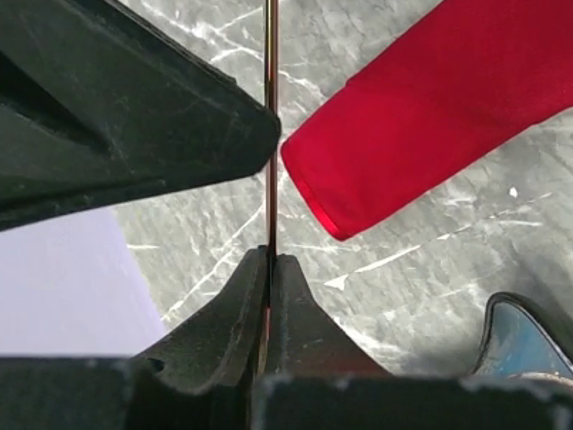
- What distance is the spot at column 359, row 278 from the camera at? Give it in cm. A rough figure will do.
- approximately 42 centimetres
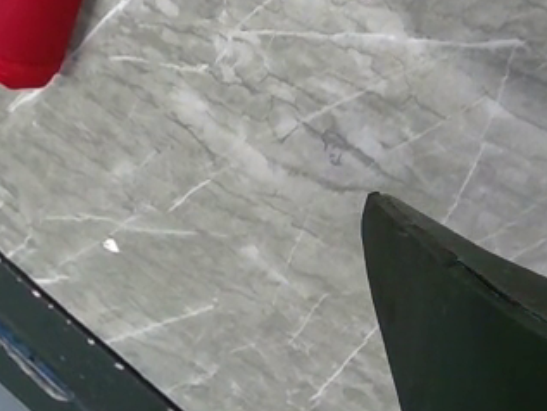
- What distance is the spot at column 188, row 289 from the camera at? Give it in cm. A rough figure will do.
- approximately 32 centimetres
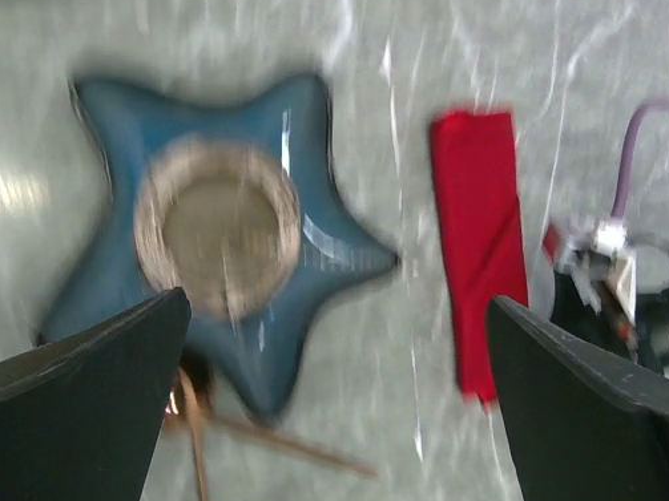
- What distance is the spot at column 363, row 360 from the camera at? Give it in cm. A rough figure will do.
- approximately 39 centimetres
